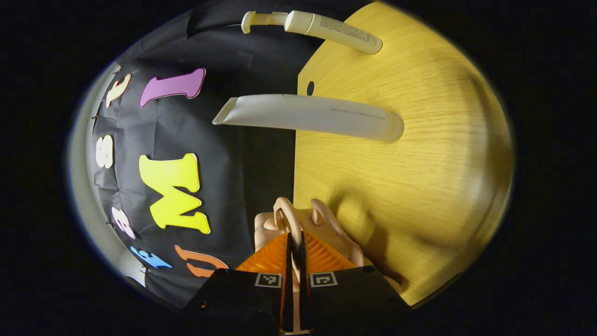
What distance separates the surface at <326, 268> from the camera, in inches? ~3.0 in.
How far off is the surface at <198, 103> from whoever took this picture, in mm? ~378 mm.
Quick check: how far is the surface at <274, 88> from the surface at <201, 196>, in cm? ~49.6 cm.
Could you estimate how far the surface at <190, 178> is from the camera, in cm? ~41.0 cm.
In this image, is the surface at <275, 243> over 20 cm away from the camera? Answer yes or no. No.
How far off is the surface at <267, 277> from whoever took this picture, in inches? ~2.3 in.
